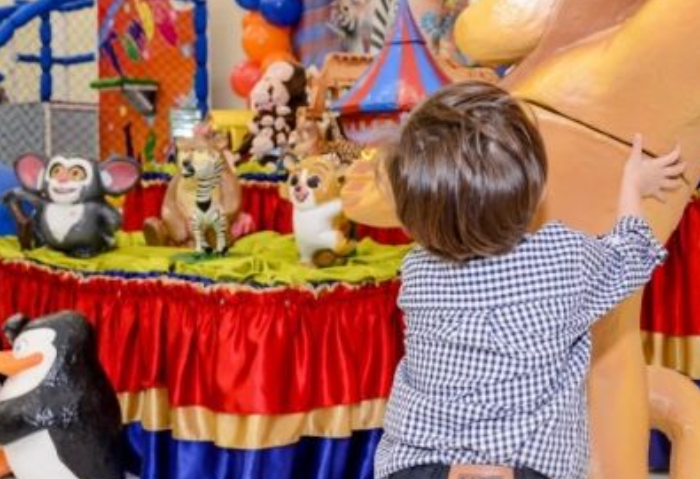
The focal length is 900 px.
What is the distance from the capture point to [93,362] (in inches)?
86.9

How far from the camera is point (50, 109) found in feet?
18.6

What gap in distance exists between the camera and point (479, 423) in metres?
1.07

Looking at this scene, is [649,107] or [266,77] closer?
[649,107]

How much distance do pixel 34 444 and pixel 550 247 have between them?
58.2 inches

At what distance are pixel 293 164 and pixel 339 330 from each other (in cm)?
72

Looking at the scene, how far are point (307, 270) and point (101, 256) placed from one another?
2.35 feet

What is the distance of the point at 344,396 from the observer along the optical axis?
88.9 inches

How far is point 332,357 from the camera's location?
88.5 inches

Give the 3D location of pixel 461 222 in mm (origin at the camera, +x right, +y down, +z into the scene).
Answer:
(132, -20, 1051)

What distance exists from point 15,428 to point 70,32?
6178 millimetres

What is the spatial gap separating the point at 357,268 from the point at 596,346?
1.06 m

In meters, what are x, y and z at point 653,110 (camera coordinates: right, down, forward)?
(0.44, -0.19, 1.25)

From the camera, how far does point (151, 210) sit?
152 inches

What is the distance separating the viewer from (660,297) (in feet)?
7.83

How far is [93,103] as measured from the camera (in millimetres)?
6127

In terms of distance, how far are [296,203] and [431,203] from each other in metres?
1.41

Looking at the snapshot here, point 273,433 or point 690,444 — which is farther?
point 273,433

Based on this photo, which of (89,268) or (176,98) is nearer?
(89,268)

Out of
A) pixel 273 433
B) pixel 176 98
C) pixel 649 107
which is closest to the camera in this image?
pixel 649 107

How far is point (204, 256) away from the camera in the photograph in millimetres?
2604

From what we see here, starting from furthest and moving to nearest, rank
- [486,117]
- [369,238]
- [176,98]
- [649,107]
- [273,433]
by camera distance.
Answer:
1. [176,98]
2. [369,238]
3. [273,433]
4. [649,107]
5. [486,117]

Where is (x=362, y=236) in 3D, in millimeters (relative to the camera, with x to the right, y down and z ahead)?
(47, -9, 3113)
